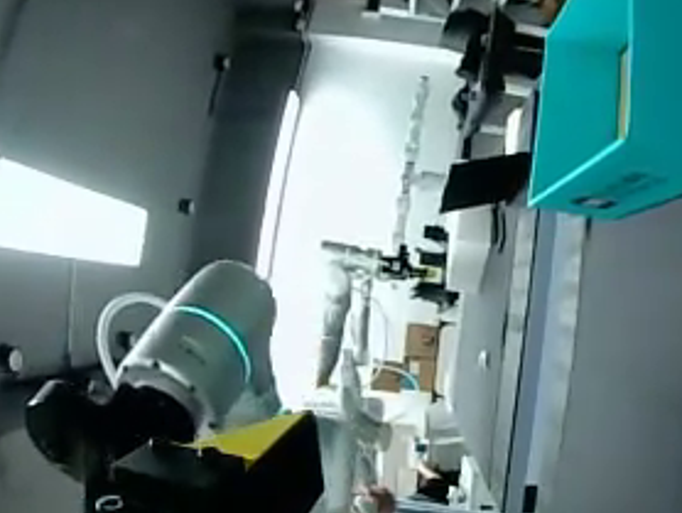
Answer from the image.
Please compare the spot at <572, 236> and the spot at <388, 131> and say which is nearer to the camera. The spot at <572, 236>, it seems.
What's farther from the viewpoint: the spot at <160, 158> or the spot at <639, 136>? The spot at <160, 158> is further.
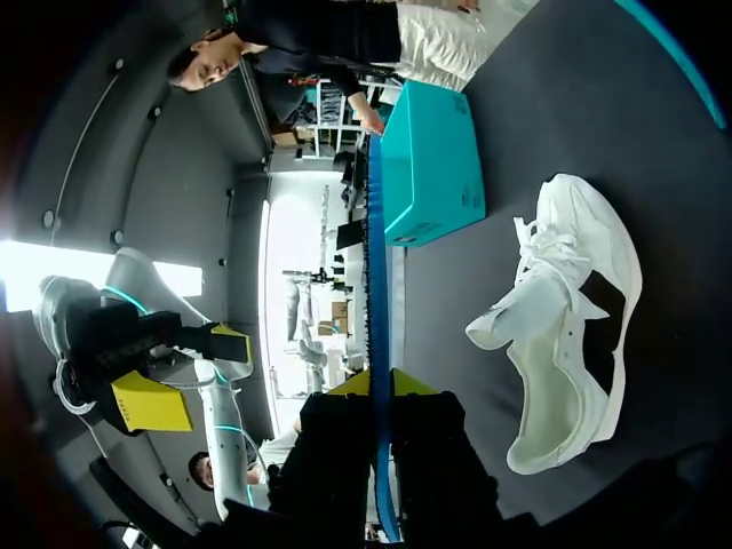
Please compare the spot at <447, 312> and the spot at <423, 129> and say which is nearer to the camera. The spot at <423, 129>, it seems.
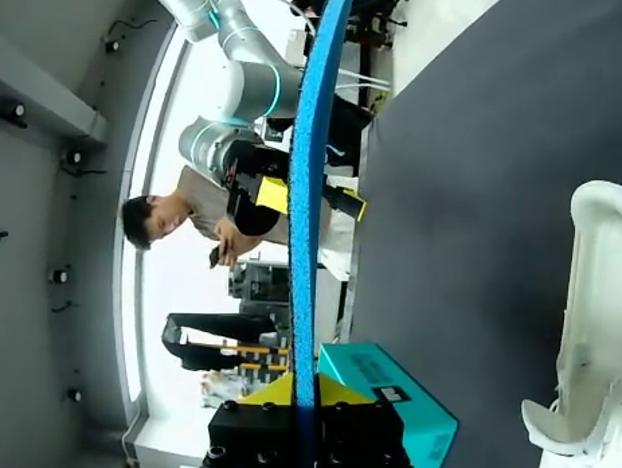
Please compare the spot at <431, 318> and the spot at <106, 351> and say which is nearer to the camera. The spot at <431, 318>, it seems.
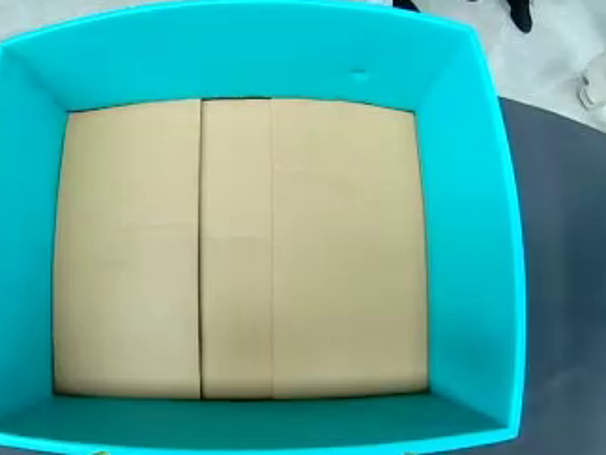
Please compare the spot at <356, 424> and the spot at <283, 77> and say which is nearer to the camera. The spot at <356, 424>, it seems.
